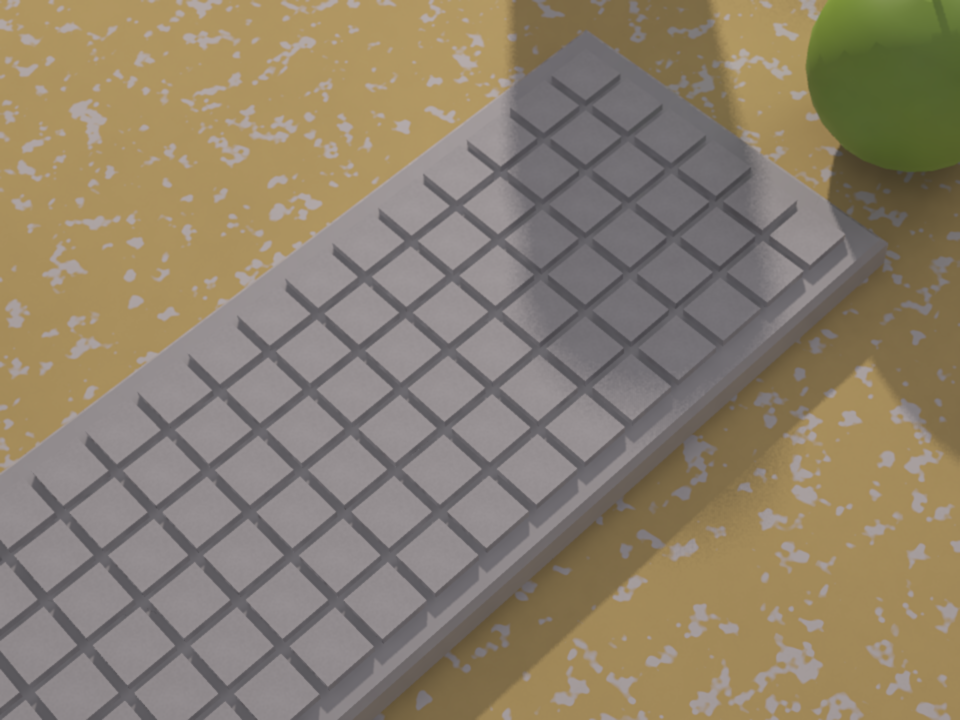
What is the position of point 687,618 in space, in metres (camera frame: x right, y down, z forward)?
(0.057, 0.071, 0.460)

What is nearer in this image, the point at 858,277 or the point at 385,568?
the point at 385,568

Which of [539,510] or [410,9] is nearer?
[539,510]

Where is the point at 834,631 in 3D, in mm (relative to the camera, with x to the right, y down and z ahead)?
(96, 74, 455)

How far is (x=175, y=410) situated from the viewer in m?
0.489

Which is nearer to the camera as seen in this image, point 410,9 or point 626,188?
point 626,188

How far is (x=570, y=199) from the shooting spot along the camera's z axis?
1.708ft

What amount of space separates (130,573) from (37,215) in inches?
5.95

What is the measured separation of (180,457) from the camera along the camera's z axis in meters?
0.480

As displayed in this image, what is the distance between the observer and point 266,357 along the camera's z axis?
0.501 m

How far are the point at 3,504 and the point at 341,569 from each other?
0.331 ft

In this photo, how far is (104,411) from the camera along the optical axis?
494 millimetres

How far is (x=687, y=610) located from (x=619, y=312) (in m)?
0.092

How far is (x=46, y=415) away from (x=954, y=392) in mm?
273

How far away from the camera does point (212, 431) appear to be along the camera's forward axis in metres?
0.484

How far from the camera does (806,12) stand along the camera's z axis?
1.900ft

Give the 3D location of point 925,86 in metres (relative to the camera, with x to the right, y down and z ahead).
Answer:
(0.131, -0.080, 0.491)

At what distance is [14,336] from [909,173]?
11.43 inches

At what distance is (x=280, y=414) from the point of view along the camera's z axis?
0.489 meters

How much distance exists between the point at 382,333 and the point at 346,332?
1.1 centimetres

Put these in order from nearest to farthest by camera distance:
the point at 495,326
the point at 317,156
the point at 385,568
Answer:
the point at 385,568 → the point at 495,326 → the point at 317,156

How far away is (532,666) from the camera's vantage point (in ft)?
1.495

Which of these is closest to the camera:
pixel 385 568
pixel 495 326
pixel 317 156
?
pixel 385 568
